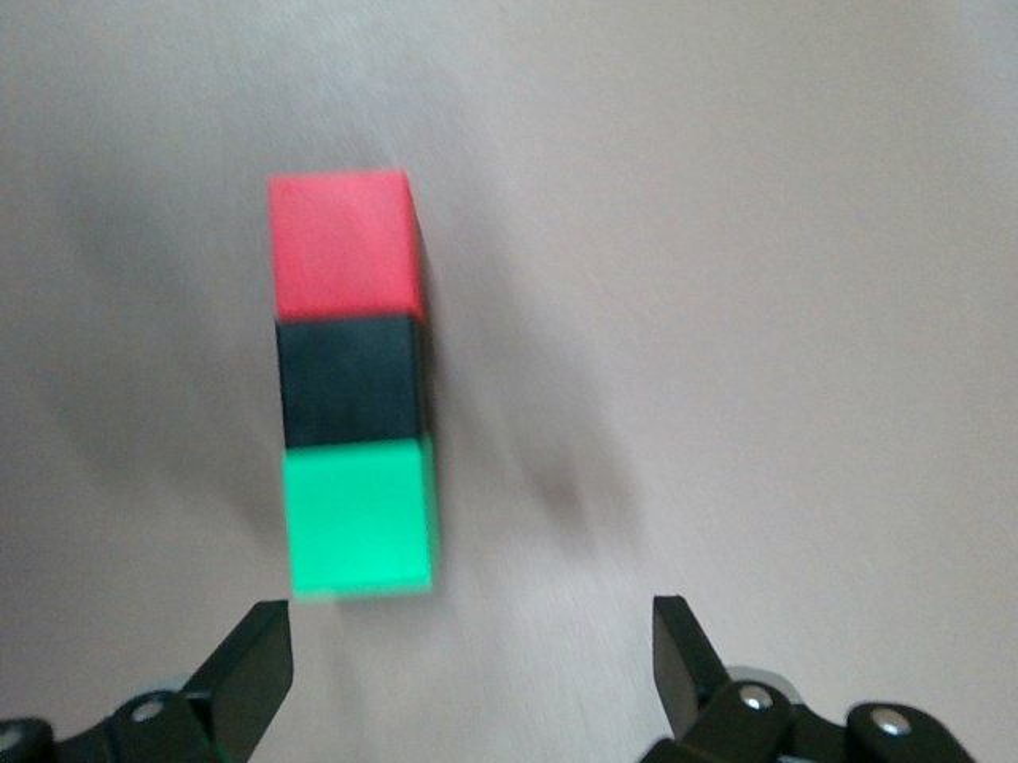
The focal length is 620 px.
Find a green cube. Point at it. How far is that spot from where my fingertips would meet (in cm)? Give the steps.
Where the fingertips would meet: pixel (472, 608), depth ≈ 16.4 cm
Green cube: pixel (361, 520), depth ≈ 15.1 cm
Forward = object depth − fingertip depth = 15.1 − 16.4 = -1.3 cm
Right of the fingertips ≈ -2.6 cm
Down from the fingertips ≈ -2.6 cm
Straight-line distance = √(forward² + right² + down²) = √((-1.3)² + (-2.6)² + (-2.6)²) = 3.9 cm
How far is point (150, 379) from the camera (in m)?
0.19
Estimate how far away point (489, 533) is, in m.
0.20
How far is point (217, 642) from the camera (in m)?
0.19
